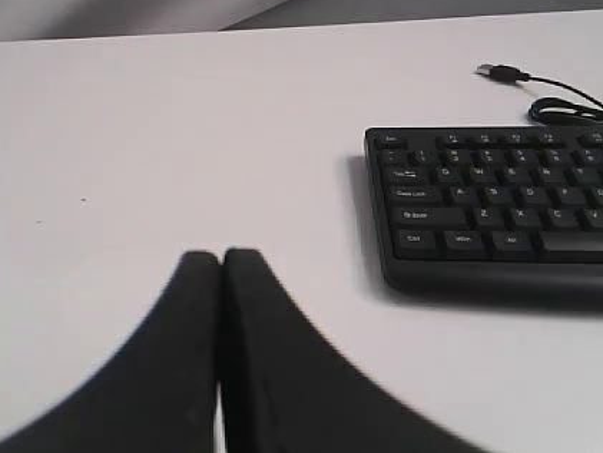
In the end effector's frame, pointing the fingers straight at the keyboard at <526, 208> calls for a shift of 164 millimetres to the right and 94 millimetres down.
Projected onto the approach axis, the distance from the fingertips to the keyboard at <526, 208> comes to 240 millimetres.
